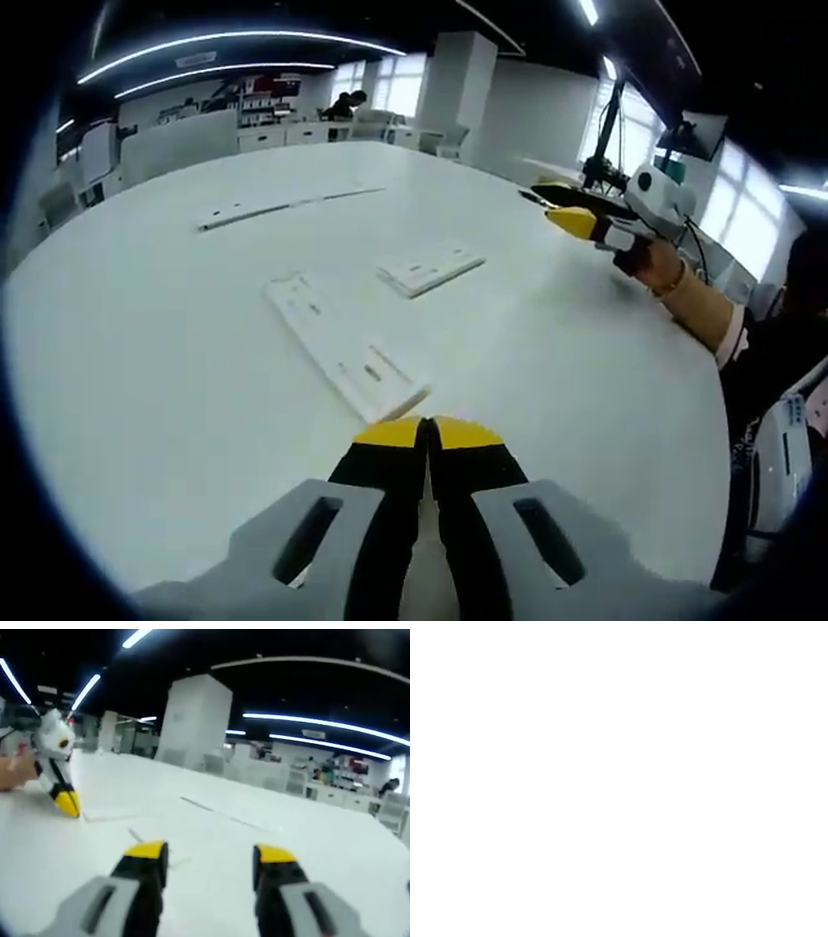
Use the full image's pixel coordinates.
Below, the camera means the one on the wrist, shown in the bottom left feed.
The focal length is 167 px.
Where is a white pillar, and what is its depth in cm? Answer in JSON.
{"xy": [195, 719], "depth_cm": 304.5}
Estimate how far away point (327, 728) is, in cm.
375.0
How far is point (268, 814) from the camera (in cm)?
41.3
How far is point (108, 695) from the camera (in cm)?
408.3
